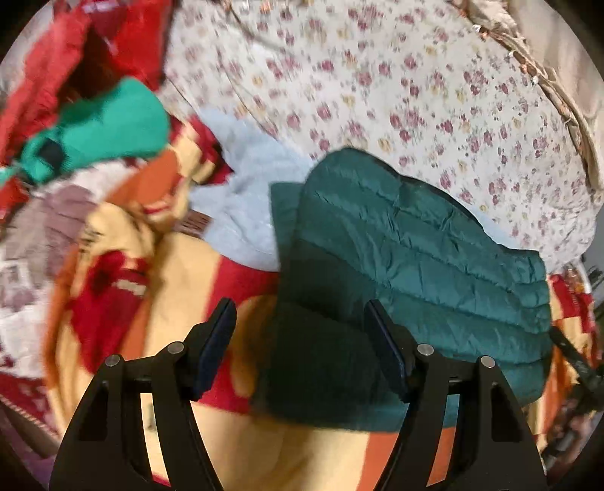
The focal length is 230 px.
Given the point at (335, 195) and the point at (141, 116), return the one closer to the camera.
point at (335, 195)

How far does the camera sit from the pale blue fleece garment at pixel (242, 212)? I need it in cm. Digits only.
28.4

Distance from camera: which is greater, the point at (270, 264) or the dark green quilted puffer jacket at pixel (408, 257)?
point at (270, 264)

